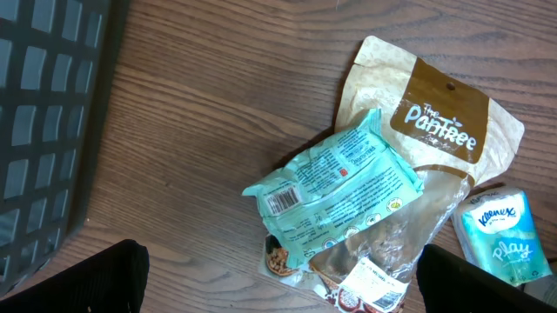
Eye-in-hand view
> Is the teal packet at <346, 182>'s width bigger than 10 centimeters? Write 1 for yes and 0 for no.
0
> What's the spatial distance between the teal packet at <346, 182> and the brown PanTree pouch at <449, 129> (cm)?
Around 8.4 centimeters.
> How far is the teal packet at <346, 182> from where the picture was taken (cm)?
Around 21.5 centimeters.
